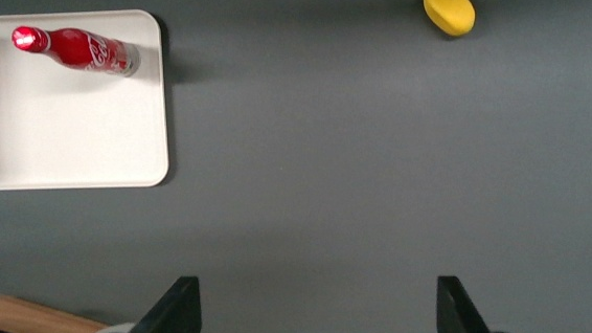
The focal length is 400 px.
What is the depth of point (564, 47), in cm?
59.1
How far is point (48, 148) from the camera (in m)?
0.630
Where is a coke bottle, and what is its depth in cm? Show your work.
Location: (77, 49)
Edges: (70, 67), (81, 29)
Size in the image = √((81 − 70)² + (67 − 29)²) = 40 px
Physical size ≈ 4.9 cm
Distance from the camera = focal length × physical size / size in the image = 400 × 4.9 / 40 = 49.0 cm
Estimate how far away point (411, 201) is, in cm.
61.6
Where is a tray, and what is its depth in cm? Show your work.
Location: (77, 129)
Edges: (80, 12), (84, 186)
Size in the image = √((84 − 80)² + (186 − 12)²) = 174 px
Physical size ≈ 26.9 cm
Distance from the camera = focal length × physical size / size in the image = 400 × 26.9 / 174 = 61.8 cm
